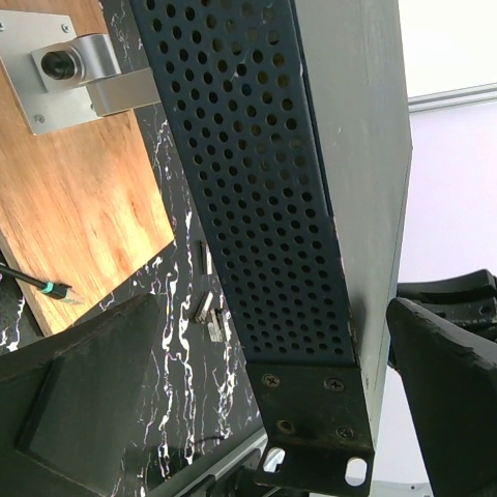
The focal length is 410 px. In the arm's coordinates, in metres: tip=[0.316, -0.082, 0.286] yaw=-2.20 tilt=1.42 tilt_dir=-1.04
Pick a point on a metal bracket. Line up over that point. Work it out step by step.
Metal bracket: pixel (90, 92)
Going straight down, the gripper lands at: (271, 304)
Gap right in the image ≈ 0.093 m (measured in the arm's xy plane; from this camera angle, the point appears left of the landing spot)
Gap up in the image ≈ 0.212 m
Image right, in the arm's axes = (cos(yaw), sin(yaw)) = (cos(-2.20), sin(-2.20)) = (-0.589, -0.808)
Image up, in the arm's axes = (-sin(yaw), cos(yaw)) = (0.808, -0.589)
Move = gap right × image right + gap up × image up = 0.093 × (-0.589, -0.808) + 0.212 × (0.808, -0.589) = (0.117, -0.200) m
Goal = tip + move = (0.316, -0.082) + (0.117, -0.200) = (0.433, -0.282) m
Distance to move = √(0.117² + (-0.200)²) = 0.232 m
Lined up to begin with (within 0.02 m)? 0.232 ≥ 0.02, so no
